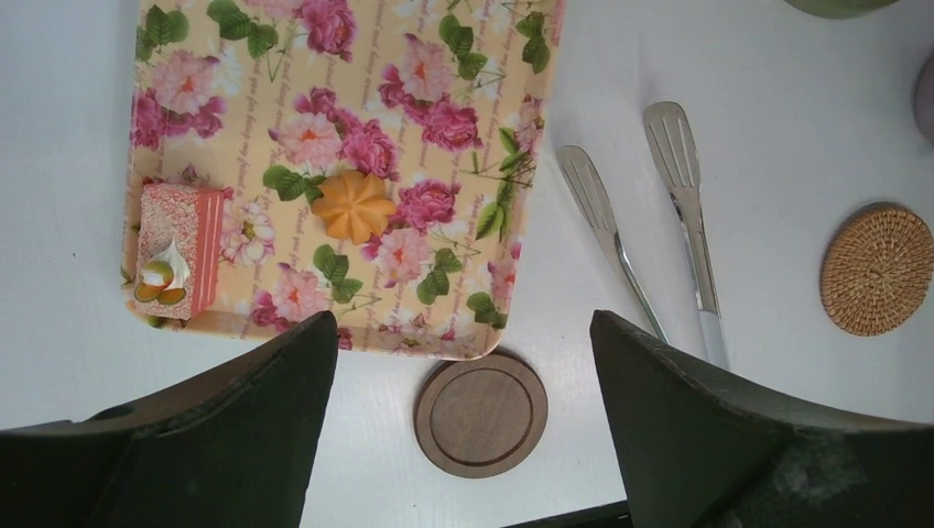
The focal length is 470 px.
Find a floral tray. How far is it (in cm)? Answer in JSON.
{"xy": [296, 90], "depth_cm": 25.8}
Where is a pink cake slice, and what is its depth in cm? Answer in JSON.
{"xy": [180, 208], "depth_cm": 22.7}
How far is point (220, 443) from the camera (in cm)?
7.8
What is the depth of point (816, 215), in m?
0.34
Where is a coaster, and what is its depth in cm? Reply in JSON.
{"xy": [877, 270], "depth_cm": 35.2}
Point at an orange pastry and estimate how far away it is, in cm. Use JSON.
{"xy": [355, 208], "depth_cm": 26.2}
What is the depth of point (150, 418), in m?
0.07
